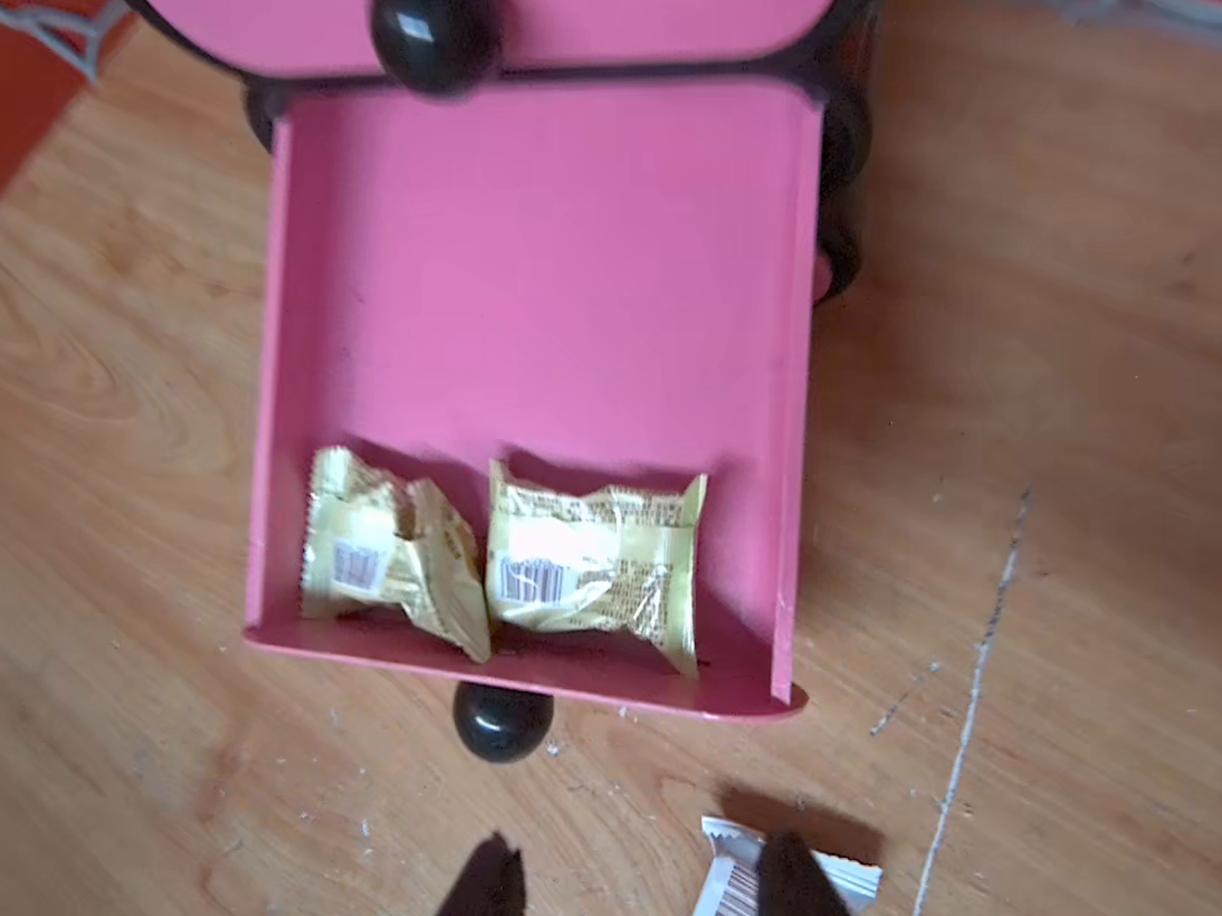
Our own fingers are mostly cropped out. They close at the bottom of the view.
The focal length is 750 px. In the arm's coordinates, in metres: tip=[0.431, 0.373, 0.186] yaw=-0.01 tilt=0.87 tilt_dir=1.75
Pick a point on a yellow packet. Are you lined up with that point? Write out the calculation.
Yellow packet: at (388, 546)
Going straight down, the gripper lands at: (750, 817)
Gap right in the picture ≈ -0.106 m
Gap up in the picture ≈ 0.074 m
Picture right, in the arm's axes = (cos(yaw), sin(yaw)) = (cos(-0.01), sin(-0.01)) = (1.000, -0.010)
Picture up, in the arm's axes = (-sin(yaw), cos(yaw)) = (0.010, 1.000)
Move = gap right × picture right + gap up × picture up = -0.106 × (1.000, -0.010) + 0.074 × (0.010, 1.000) = (-0.105, 0.075) m
New position = tip + move = (0.431, 0.373) + (-0.105, 0.075) = (0.326, 0.448) m
Distance to move = √((-0.105)² + 0.075²) = 0.129 m
Lined up (within 0.02 m)? 0.129 ≥ 0.02, so no
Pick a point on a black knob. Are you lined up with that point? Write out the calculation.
Black knob: at (432, 2)
Going straight down, the gripper lands at: (750, 817)
Gap right in the picture ≈ -0.049 m
Gap up in the picture ≈ 0.158 m
Picture right, in the arm's axes = (cos(yaw), sin(yaw)) = (cos(-0.01), sin(-0.01)) = (1.000, -0.010)
Picture up, in the arm's axes = (-sin(yaw), cos(yaw)) = (0.010, 1.000)
Move = gap right × picture right + gap up × picture up = -0.049 × (1.000, -0.010) + 0.158 × (0.010, 1.000) = (-0.047, 0.158) m
New position = tip + move = (0.431, 0.373) + (-0.047, 0.158) = (0.384, 0.531) m
Distance to move = √((-0.047)² + 0.158²) = 0.165 m
Lined up (within 0.02 m)? 0.165 ≥ 0.02, so no
